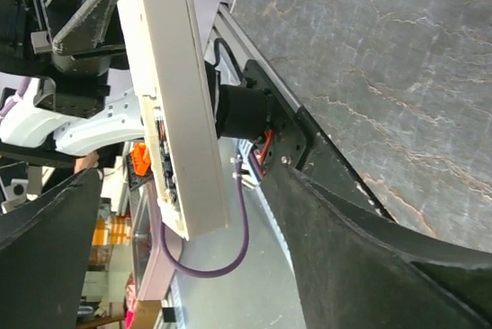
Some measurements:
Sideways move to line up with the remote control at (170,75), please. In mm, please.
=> 6 mm left
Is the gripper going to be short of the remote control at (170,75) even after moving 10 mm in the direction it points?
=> Yep
